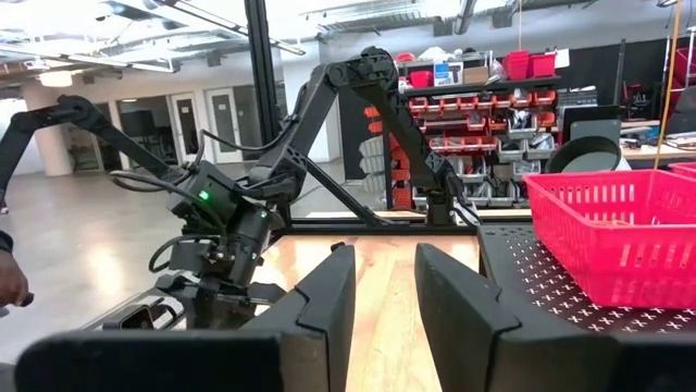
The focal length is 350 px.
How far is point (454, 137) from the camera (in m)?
2.29
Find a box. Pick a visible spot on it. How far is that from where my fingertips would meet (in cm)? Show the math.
Where the fingertips would meet: at (383, 258), depth ≈ 10.9 cm
Box: at (446, 70), depth ≈ 220.9 cm
Forward = object depth - fingertip depth = 220.9 - 10.9 = 210.0 cm
Right of the fingertips ≈ 59.8 cm
Down from the fingertips ≈ -82.1 cm
Straight-line distance = √(forward² + right² + down²) = √(210.0² + 59.8² + (-82.1)²) = 233.3 cm
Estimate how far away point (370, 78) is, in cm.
57.3
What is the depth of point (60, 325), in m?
2.13
